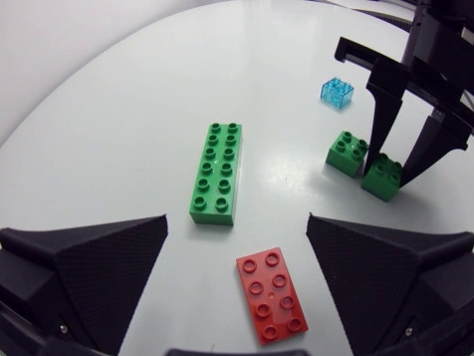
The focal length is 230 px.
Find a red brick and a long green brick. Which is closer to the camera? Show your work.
Red brick: at (270, 297), depth ≈ 12.5 cm
Long green brick: at (217, 172), depth ≈ 18.1 cm
Depths: 12.5 < 18.1
Closer to the camera: red brick
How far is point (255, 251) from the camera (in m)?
0.16
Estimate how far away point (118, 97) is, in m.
0.31
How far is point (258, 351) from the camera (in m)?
0.11
